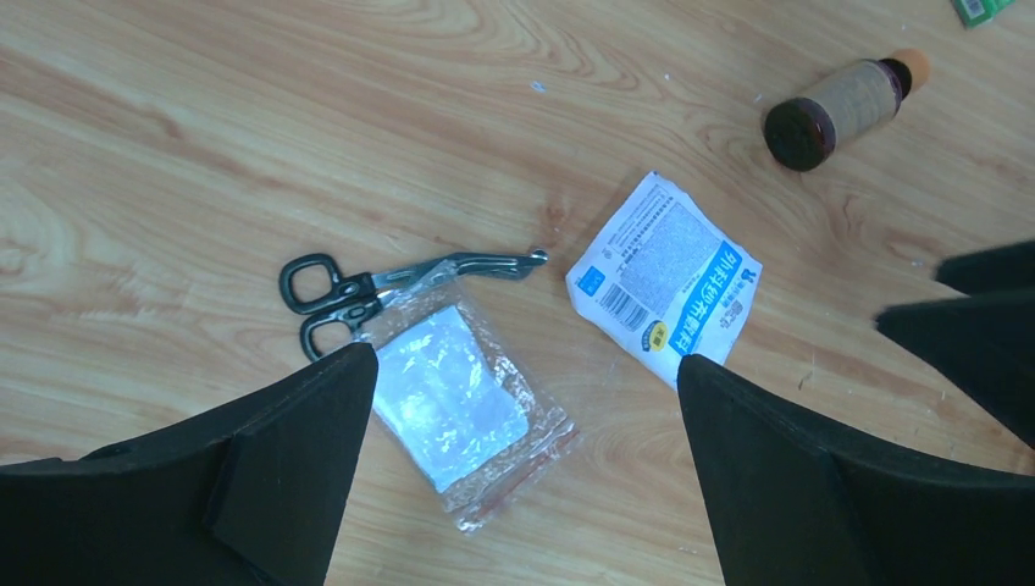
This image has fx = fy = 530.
I'm about to grab the brown bottle. How wide is it?
Somewhere near 4cm.
I'd like the real length of the brown bottle, please.
It measures roughly 11cm.
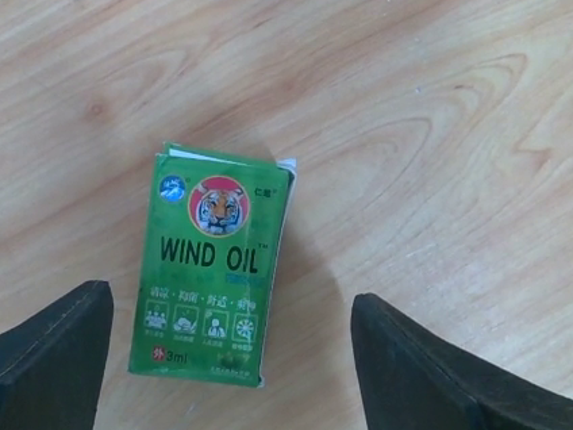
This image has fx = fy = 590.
I'm about to grab the green Wind Oil box. How wide is it?
Somewhere near 3cm.
I'd like the real length of the green Wind Oil box, please.
It measures roughly 6cm.
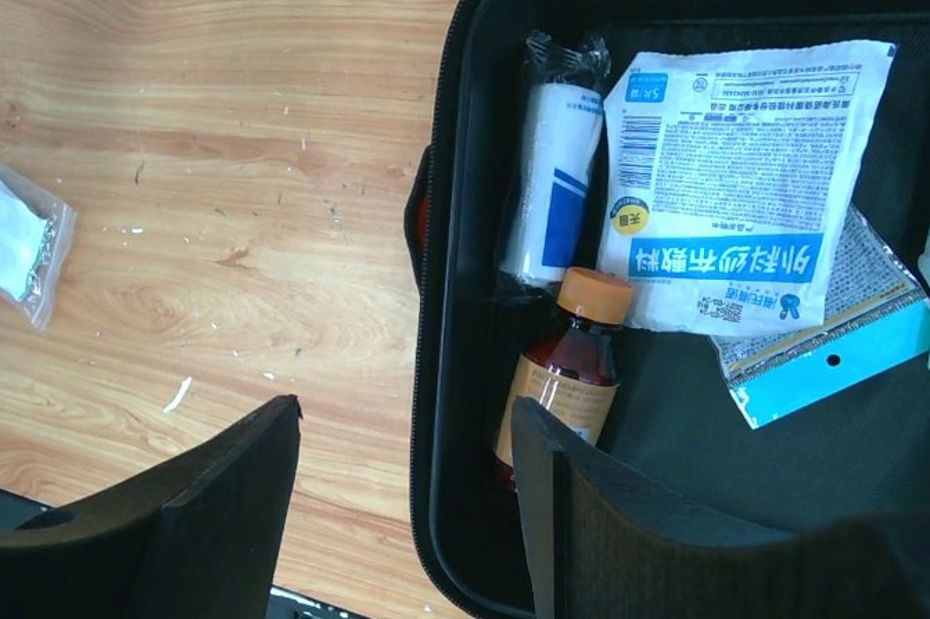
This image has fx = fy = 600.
I'm about to grab the white printed packet at (740, 125). How wide is it?
Somewhere near 9cm.
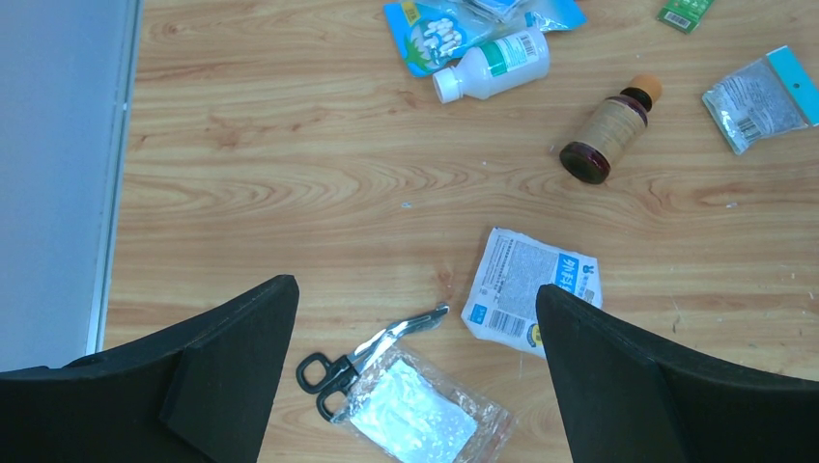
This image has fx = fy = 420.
I'm about to grab the white bottle at (504, 63). How wide is it?
Somewhere near 4cm.
